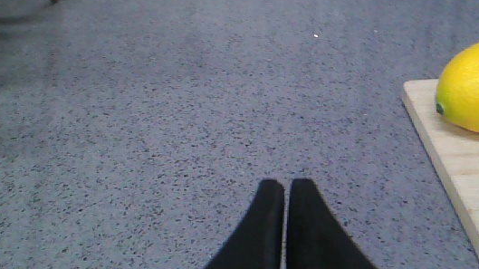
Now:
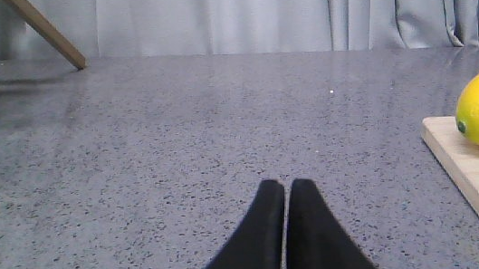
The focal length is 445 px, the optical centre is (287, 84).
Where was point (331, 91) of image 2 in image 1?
[315, 36]
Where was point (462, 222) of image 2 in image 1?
[434, 204]
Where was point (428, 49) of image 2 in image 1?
out of view
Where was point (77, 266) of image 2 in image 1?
[85, 258]
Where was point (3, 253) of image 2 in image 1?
[14, 245]
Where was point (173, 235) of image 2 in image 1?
[170, 222]
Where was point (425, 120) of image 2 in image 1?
[406, 85]
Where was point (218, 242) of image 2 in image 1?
[212, 229]
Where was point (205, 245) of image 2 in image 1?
[201, 233]
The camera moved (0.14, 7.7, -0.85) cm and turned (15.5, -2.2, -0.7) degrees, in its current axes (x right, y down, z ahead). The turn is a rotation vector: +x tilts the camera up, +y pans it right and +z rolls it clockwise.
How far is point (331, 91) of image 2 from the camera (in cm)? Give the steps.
Same point in image 1: (315, 36)
Lens distortion: small
With the camera's turn undone = (315, 36) rotated by (-15.5, 2.2, 0.7) degrees = (332, 158)
Parallax in y = 158 - 91 = 67 px
Pixels from centre = 158 - 84 = 74 px
Depth = (focal length · move down - pixels from centre · move ahead) / parallax = (445 · 7.7 - 74 · (-0.85)) / 67 = (3426.5 - (-62.9)) / 67 = 3489.4 / 67 = 52.1 cm
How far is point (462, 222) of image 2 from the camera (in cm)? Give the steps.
Same point in image 1: (434, 204)
Lens distortion: small
With the camera's turn undone = (434, 204) rotated by (-15.5, 2.2, 0.7) degrees = (470, 352)
Parallax in y = 352 - 222 = 130 px
Pixels from centre = 352 - 84 = 268 px
Depth = (focal length · move down - pixels from centre · move ahead) / parallax = (445 · 7.7 - 268 · (-0.85)) / 130 = (3426.5 - (-227.8)) / 130 = 3654.3 / 130 = 28.1 cm
